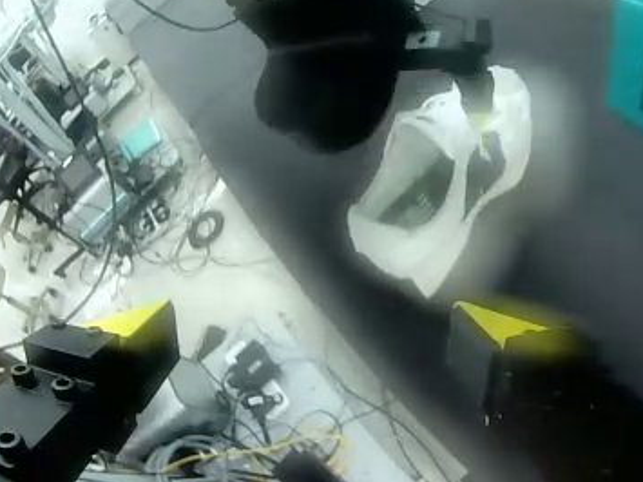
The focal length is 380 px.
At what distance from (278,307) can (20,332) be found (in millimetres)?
1985

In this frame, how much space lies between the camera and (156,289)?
5.408 ft

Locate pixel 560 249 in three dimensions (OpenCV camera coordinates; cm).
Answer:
(23.1, 1.8, 32.0)

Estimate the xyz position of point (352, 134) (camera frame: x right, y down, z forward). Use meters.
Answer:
(0.015, -0.052, 0.183)

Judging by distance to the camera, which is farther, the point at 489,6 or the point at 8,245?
the point at 8,245

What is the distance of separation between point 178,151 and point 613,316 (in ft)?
7.368

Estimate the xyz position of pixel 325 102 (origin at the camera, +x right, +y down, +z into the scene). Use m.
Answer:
(0.002, -0.068, 0.181)

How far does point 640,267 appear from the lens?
0.887 ft

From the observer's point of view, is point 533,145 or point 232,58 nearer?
point 533,145

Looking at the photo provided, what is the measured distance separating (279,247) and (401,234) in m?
0.200

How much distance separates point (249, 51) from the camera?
2.511ft

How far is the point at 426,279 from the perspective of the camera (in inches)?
13.94

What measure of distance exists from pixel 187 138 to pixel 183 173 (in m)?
0.292

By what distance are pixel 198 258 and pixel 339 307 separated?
1.359 m

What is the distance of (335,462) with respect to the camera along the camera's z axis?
2.977 ft

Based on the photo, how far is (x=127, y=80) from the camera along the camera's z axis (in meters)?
3.112

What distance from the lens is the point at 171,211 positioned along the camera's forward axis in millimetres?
1879

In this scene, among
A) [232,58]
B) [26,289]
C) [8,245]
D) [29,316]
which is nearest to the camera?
[232,58]

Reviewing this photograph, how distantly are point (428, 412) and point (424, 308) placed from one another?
101 millimetres

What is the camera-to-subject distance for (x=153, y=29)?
127.1cm

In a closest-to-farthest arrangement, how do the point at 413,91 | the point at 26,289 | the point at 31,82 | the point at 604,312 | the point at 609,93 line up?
the point at 604,312 < the point at 609,93 < the point at 413,91 < the point at 26,289 < the point at 31,82

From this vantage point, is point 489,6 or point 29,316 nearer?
point 489,6

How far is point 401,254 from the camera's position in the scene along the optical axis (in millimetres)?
315
